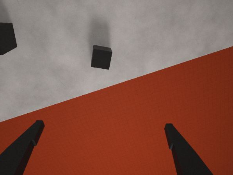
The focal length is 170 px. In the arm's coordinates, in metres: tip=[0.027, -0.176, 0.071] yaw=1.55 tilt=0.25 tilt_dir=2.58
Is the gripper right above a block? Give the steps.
Block: at (101, 57)
Spot straight below the gripper: (98, 64)
Error right in the image ≈ 0.005 m
Error up in the image ≈ 0.013 m
Image right, in the arm's axes = (cos(yaw), sin(yaw)) = (cos(1.55), sin(1.55)) = (0.021, 1.000)
Image up, in the arm's axes = (-sin(yaw), cos(yaw)) = (-1.000, 0.021)
Move = error right × image right + error up × image up = 0.005 × (0.021, 1.000) + 0.013 × (-1.000, 0.021) = (-0.013, 0.005) m
New position = tip + move = (0.027, -0.176) + (-0.013, 0.005) = (0.014, -0.171) m
Distance to move = √((-0.013)² + 0.005²) = 0.014 m
Lined up (within 0.02 m)? 0.014 < 0.02, so yes
